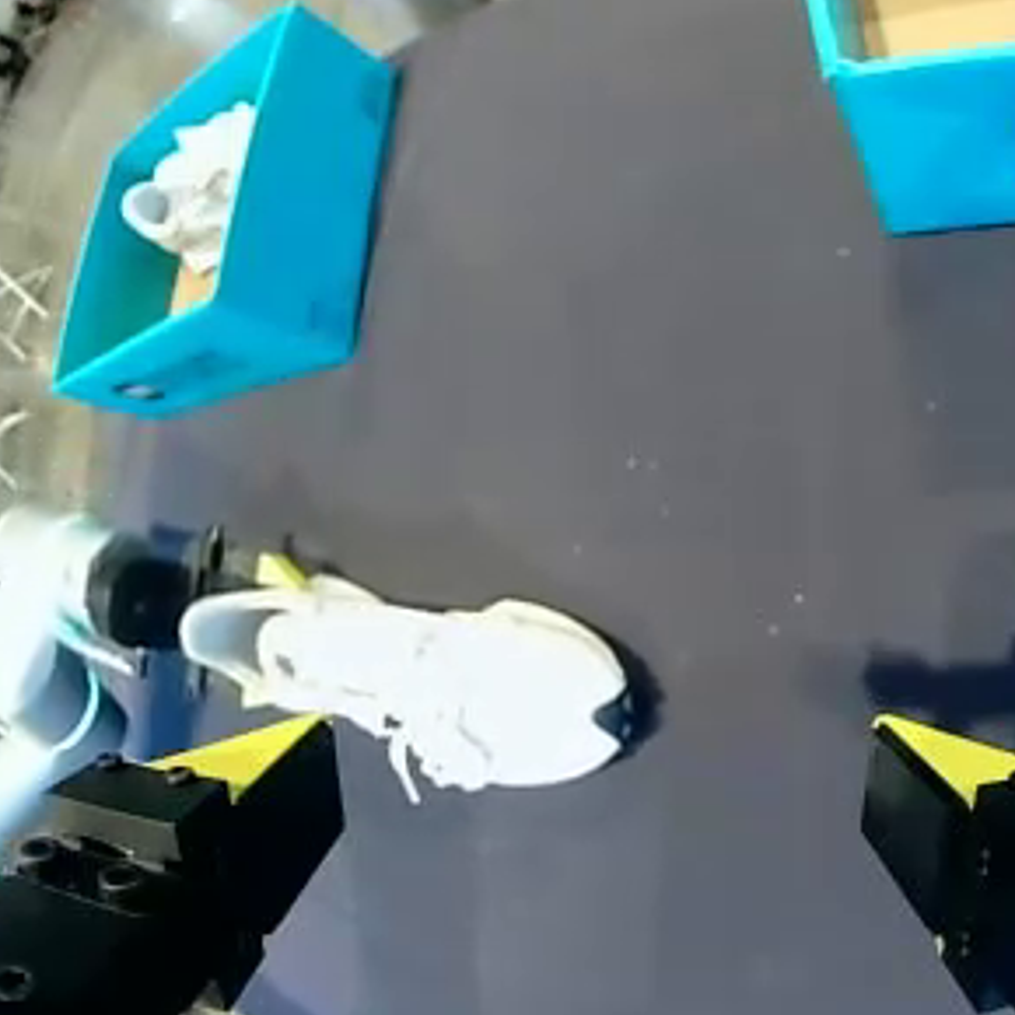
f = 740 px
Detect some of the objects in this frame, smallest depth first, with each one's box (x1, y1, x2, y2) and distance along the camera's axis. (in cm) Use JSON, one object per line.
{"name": "white sneaker", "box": [182, 578, 626, 802], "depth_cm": 36.6}
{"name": "turquoise box", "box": [52, 4, 396, 416], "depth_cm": 50.2}

